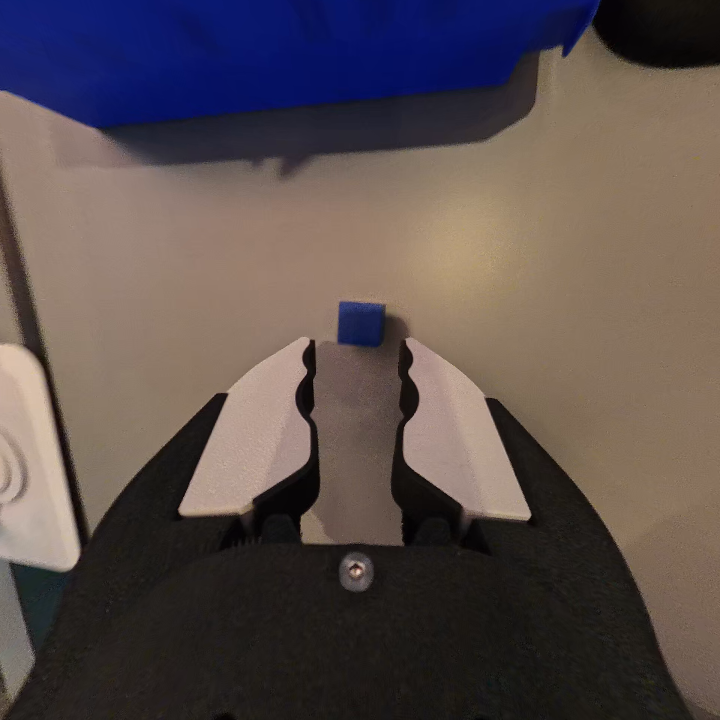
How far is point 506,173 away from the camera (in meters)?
0.169

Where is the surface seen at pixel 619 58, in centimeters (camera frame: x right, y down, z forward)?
(12.9, -15.0, 15.0)

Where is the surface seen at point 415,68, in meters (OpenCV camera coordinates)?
(0.026, -0.139, 0.144)

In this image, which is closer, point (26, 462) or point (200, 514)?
point (200, 514)

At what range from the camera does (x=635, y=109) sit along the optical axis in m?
0.153

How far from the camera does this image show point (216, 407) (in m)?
0.088

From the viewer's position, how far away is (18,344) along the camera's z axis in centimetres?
25.8

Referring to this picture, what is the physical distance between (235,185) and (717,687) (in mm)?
463

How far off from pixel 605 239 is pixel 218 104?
0.233 metres

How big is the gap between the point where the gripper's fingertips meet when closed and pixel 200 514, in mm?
97

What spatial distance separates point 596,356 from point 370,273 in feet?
0.474

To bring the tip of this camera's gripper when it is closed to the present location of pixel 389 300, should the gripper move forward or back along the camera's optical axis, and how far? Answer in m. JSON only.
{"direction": "forward", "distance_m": 0.051}

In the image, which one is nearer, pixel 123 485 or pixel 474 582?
pixel 474 582

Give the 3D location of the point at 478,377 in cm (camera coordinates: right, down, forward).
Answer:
(7.6, 1.1, 19.4)

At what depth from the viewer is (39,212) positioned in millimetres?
228

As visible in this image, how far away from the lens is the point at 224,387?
23.0cm

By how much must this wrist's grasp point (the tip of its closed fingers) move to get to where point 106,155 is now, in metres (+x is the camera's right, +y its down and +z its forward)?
(-0.175, -0.134, 0.065)

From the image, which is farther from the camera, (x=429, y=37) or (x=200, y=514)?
(x=429, y=37)

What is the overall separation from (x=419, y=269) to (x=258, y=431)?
0.480ft

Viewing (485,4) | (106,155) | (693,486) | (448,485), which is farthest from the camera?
(106,155)

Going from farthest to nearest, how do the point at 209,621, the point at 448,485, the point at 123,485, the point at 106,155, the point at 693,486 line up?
1. the point at 123,485
2. the point at 106,155
3. the point at 693,486
4. the point at 448,485
5. the point at 209,621

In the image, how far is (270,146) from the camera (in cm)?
18.9

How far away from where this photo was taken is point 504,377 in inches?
7.54

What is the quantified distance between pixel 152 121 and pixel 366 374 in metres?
0.215

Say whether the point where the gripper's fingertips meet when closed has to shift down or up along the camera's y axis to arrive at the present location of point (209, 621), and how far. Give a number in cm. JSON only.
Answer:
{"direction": "down", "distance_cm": 4.6}

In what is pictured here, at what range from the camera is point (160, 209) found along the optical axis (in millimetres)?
211

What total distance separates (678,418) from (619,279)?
0.090 meters
